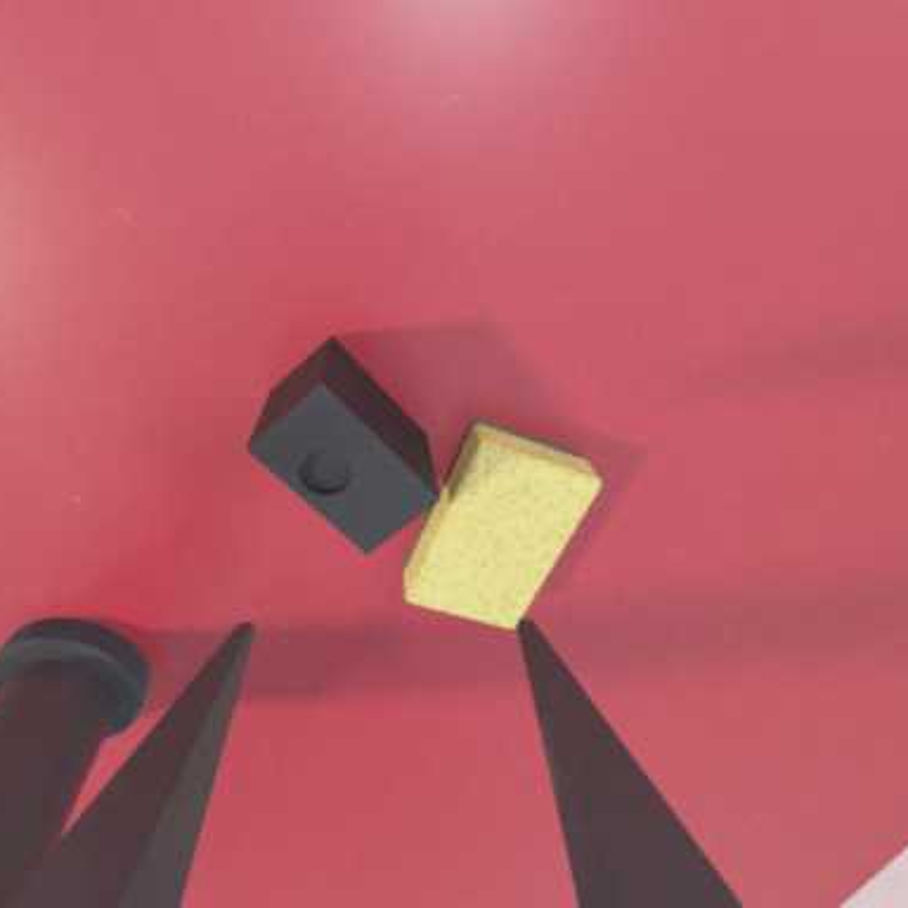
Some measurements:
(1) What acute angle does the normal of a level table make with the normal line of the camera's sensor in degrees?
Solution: 28 degrees
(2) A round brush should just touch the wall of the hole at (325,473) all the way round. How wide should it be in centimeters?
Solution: 2 cm
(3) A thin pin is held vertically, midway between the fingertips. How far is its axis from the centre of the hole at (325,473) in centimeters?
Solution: 2 cm
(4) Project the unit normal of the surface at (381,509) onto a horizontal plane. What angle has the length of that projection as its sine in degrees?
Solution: 0 degrees
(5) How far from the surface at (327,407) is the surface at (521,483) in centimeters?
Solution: 11 cm
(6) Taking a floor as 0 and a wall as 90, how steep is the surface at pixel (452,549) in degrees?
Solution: 0 degrees
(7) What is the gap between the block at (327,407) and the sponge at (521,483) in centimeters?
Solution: 2 cm
